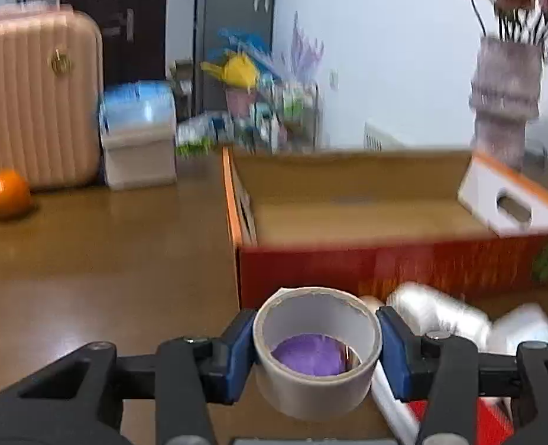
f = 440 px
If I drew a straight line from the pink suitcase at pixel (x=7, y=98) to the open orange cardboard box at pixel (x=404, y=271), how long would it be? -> 512 mm
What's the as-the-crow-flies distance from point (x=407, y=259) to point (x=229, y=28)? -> 2967 mm
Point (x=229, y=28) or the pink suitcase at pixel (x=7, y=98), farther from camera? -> point (x=229, y=28)
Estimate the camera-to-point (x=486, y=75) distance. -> 681 mm
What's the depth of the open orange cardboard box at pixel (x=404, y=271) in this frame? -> 326 mm
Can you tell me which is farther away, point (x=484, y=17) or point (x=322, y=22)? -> point (x=322, y=22)
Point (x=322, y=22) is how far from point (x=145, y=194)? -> 1852 mm
